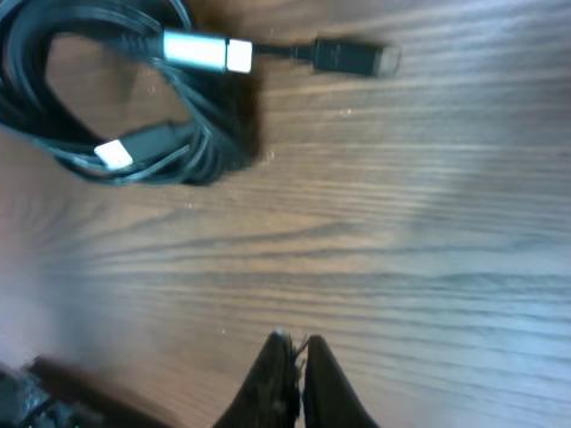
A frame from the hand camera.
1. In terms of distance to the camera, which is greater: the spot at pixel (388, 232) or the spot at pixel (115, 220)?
When the spot at pixel (388, 232) and the spot at pixel (115, 220) are compared by camera distance, the farther is the spot at pixel (115, 220).
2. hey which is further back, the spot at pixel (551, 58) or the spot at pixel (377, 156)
Between the spot at pixel (551, 58) and the spot at pixel (377, 156), the more distant from the lens is the spot at pixel (377, 156).
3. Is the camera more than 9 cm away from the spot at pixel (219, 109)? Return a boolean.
true
